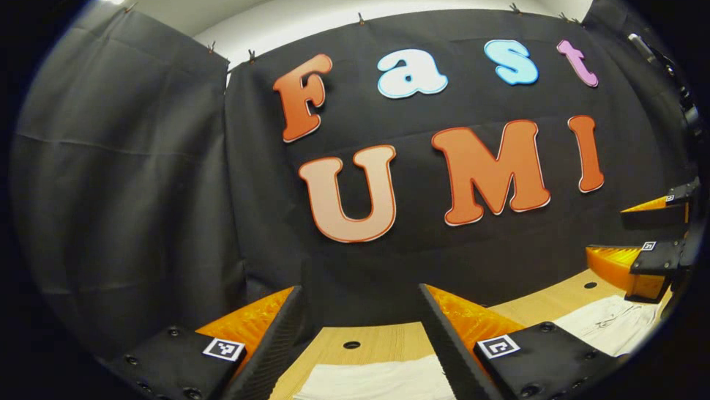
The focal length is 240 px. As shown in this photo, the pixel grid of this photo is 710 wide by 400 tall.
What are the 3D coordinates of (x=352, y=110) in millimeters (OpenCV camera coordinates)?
(-9, -312, 677)

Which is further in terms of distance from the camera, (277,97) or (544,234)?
(277,97)

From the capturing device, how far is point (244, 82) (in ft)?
2.645

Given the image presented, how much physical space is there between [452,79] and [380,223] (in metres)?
0.554

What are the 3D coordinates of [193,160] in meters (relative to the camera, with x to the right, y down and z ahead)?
(-0.590, -0.154, 0.695)

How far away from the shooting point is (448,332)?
0.256 ft

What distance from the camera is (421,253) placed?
673 mm

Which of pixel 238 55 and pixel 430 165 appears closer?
pixel 430 165

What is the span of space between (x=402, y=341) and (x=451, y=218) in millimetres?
455

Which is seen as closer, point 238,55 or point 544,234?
point 544,234

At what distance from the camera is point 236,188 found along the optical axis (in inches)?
31.89

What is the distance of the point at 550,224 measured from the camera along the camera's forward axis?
0.514 metres

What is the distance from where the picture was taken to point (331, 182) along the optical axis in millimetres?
691

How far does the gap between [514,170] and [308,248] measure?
2.309ft

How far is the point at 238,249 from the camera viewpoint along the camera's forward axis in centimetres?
79.0

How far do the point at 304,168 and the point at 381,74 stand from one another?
1.405 ft

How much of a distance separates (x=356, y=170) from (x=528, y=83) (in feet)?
2.098

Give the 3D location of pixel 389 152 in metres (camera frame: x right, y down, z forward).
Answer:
(0.099, -0.154, 0.658)

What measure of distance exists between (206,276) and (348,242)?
51.4 cm

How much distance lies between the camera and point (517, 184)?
55.8cm

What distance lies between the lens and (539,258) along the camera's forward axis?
54.1cm
